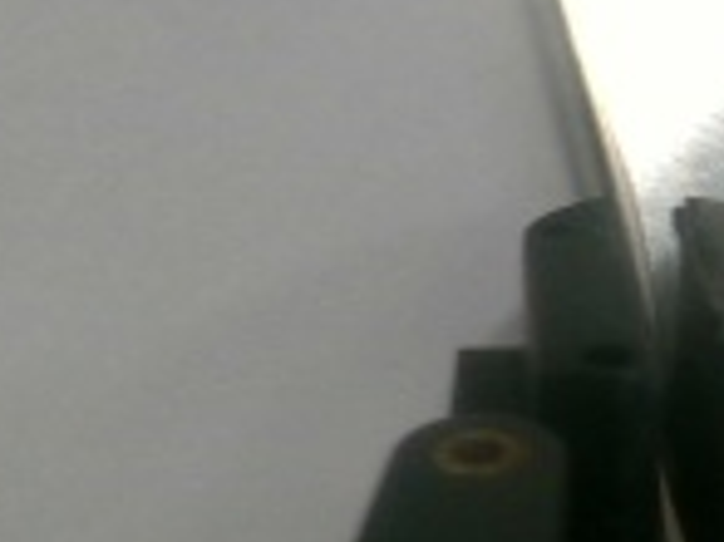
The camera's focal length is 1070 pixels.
Need depth of pixel (155, 61) from the camera. (Unit: centimeters)
Depth: 11.5 centimeters.
Is pixel (56, 41) at less than 27 centimeters from the camera? Reply YES or NO.
YES
At what distance from the camera does pixel (214, 490) appear? (Unit: centimeters)
10.8 centimeters, roughly.
